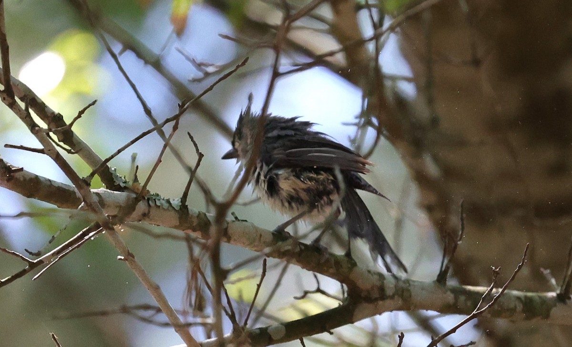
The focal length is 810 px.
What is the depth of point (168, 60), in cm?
56.0
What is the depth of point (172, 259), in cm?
57.2
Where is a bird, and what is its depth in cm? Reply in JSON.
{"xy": [309, 176], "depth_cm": 53.1}
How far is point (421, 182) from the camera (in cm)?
60.8
